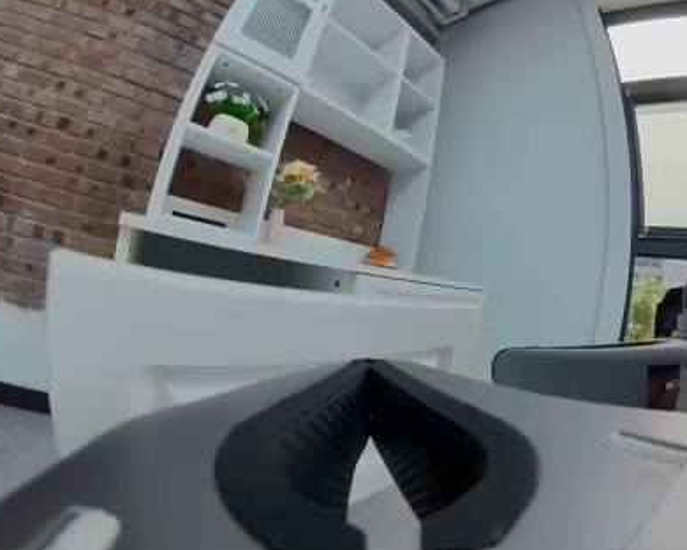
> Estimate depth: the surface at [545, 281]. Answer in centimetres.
95.3
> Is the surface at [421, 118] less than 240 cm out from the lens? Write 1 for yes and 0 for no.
1
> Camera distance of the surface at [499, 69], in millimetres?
1128
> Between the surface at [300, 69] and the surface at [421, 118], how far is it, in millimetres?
739
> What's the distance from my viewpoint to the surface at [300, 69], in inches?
27.0
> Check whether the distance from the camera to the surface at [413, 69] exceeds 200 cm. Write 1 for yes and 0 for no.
0
